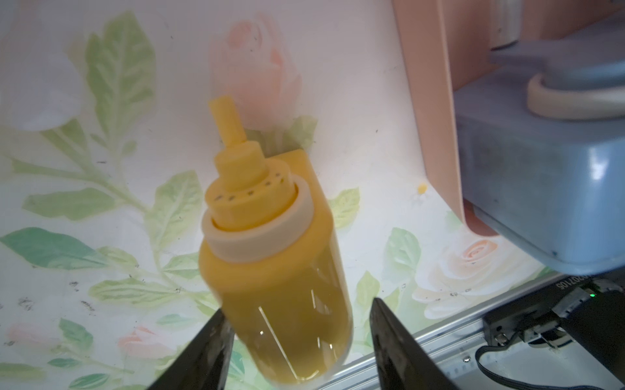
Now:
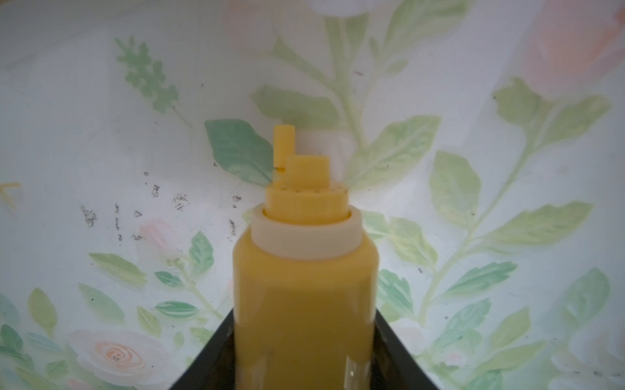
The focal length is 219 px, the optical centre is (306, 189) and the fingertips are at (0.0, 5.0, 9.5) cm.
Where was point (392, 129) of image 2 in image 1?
[162, 191]
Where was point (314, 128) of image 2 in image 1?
[98, 212]
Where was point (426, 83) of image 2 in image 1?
[162, 151]
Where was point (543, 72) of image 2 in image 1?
[247, 114]
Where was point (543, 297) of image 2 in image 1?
[373, 261]
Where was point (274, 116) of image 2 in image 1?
[57, 215]
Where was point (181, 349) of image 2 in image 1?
out of view
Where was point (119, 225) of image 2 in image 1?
out of view
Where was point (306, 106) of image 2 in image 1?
[77, 199]
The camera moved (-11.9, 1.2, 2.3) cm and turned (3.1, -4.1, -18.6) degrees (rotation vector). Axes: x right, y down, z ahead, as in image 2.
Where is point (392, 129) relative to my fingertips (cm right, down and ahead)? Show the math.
Same point in image 1: (162, 191)
Lens distortion: small
With the camera's turn undone = (162, 191) rotated by (-3.1, 4.1, 18.6) degrees = (188, 161)
Shift in x = 188 - 392 = -204 px
Pixels from centre = 188 - 306 = -118 px
Depth = (focal length · move right - pixels from centre · move ahead) / shift = (219 · (-11.9) - (-118) · 2.3) / (-204) = (-2606.1 - (-271.4)) / (-204) = -2334.7 / (-204) = 11.4 cm
Right of the camera ≈ 4.6 cm
Down from the camera ≈ -2.9 cm
Offset = (right, down, depth) - fingertips = (4.6, -2.9, 11.4) - (0.0, 5.0, 9.5) = (4.6, -7.9, 1.9) cm
If I closed now, would that point be between the fingertips? no
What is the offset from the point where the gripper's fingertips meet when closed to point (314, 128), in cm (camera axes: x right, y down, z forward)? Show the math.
Same point in image 1: (98, 212)
Lens distortion: small
With the camera's turn undone = (98, 212) rotated by (-3.1, 4.1, 18.6) degrees = (127, 161)
Shift in x = 127 - 314 = -187 px
Pixels from centre = 127 - 306 = -179 px
Depth = (focal length · move right - pixels from centre · move ahead) / shift = (219 · (-11.9) - (-179) · 2.3) / (-187) = (-2606.1 - (-411.7)) / (-187) = -2194.4 / (-187) = 11.7 cm
Right of the camera ≈ 0.4 cm
Down from the camera ≈ -3.1 cm
Offset = (right, down, depth) - fingertips = (0.4, -3.1, 11.7) - (0.0, 5.0, 9.5) = (0.4, -8.1, 2.2) cm
If I closed now, would that point be between the fingertips? no
